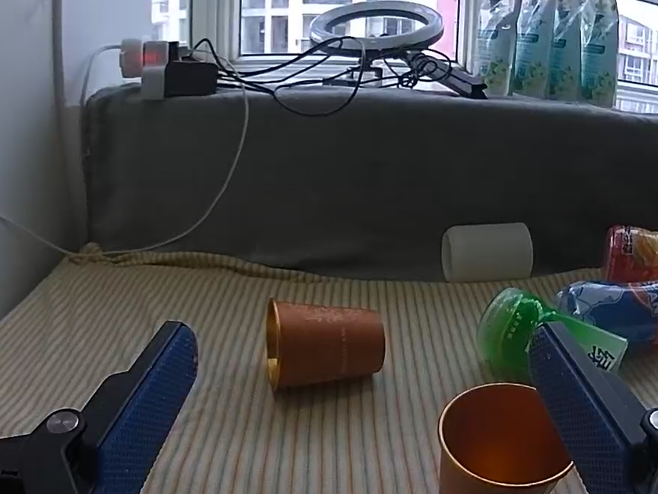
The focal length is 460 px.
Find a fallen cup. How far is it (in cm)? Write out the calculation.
Location: (323, 342)
Edge pixels: (326, 306), (326, 384)
Size in the image = 384 - 306 = 78 px
True size ≈ 6.0 cm
Depth = focal length · true size / size in the image = 460 · 6.0 / 78 = 35.4 cm
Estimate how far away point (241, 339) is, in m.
0.404
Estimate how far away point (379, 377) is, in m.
0.362
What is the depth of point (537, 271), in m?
0.553
